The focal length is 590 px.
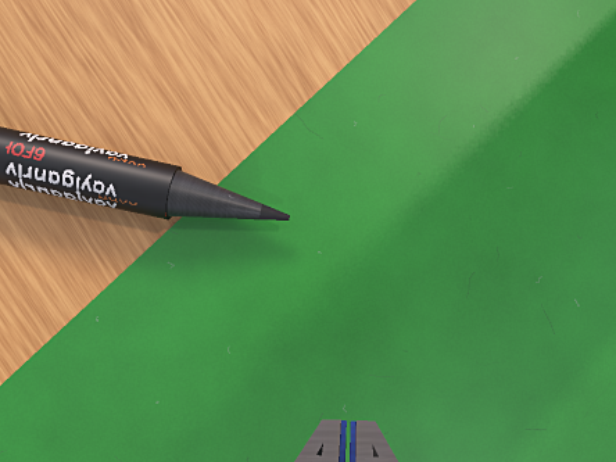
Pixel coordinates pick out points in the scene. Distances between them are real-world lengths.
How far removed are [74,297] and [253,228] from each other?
0.212 feet

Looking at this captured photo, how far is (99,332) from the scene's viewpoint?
0.21 meters

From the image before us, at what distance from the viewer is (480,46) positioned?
212 mm

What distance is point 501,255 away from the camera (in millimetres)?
211

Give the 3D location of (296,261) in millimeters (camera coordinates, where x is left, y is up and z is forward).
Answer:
(4, -11, 210)

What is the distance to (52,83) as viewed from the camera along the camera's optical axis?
21.0 cm

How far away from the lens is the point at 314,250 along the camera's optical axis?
210 millimetres

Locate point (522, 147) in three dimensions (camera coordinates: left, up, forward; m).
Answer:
(-0.078, 0.030, 0.212)

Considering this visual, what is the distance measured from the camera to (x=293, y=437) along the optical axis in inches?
8.21

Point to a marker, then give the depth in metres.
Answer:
(75,171), 0.191 metres

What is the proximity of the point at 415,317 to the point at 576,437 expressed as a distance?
7.4 centimetres

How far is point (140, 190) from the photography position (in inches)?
7.53

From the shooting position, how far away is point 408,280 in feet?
0.69
